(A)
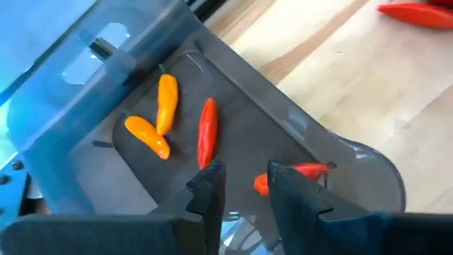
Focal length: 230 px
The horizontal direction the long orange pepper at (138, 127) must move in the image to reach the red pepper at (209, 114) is right.
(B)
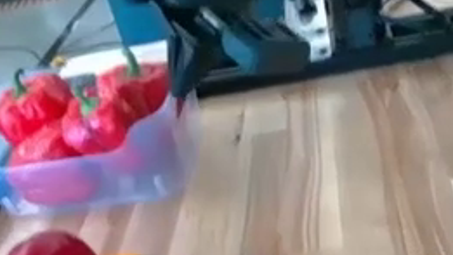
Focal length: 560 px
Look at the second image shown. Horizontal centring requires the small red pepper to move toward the right.
